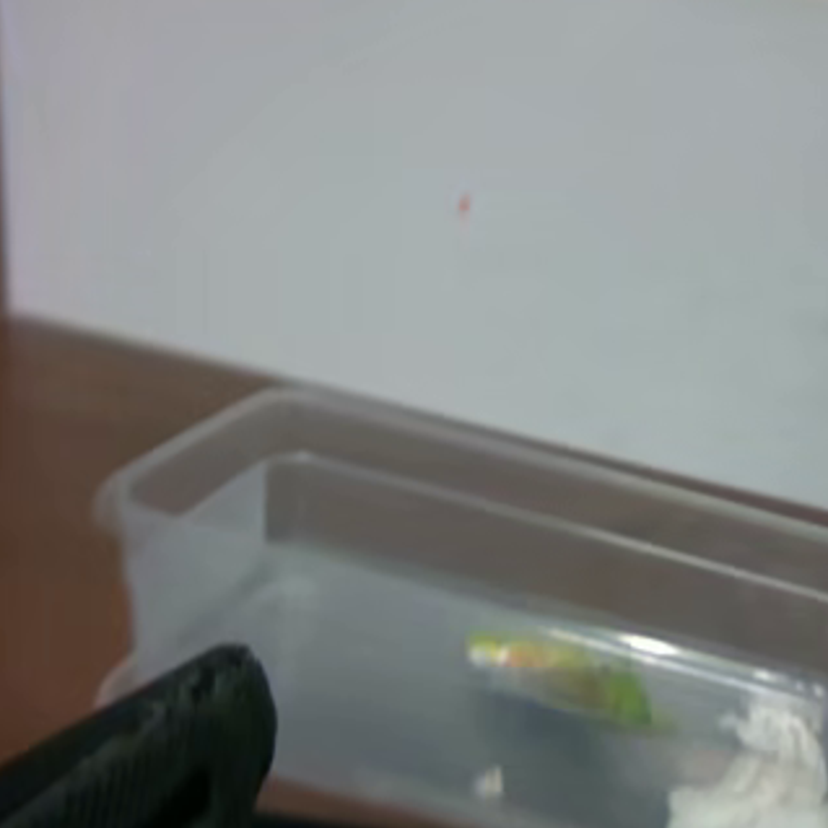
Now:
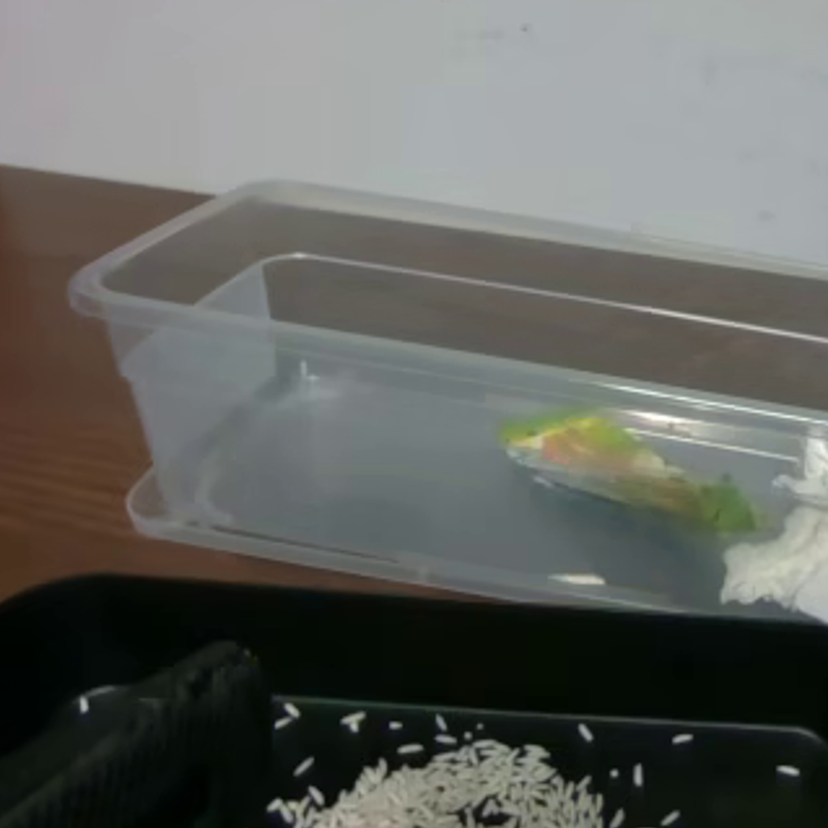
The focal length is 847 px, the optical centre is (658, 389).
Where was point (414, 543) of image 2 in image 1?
[375, 757]
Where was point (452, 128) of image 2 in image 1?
[452, 330]
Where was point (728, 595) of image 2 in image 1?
out of view
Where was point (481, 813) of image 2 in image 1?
out of view
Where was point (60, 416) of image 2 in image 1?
[43, 588]
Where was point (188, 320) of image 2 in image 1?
[202, 535]
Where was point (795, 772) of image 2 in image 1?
out of view
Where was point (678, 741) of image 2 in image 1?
out of view
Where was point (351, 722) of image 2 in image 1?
out of view
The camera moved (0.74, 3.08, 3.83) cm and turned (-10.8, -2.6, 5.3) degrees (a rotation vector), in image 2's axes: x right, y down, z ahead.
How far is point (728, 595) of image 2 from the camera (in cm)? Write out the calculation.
Match in image 1: out of view, so can't triangulate
Depth ≈ 30.6 cm
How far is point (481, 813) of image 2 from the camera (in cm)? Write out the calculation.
Match in image 1: out of view, so can't triangulate
Depth ≈ 24.6 cm
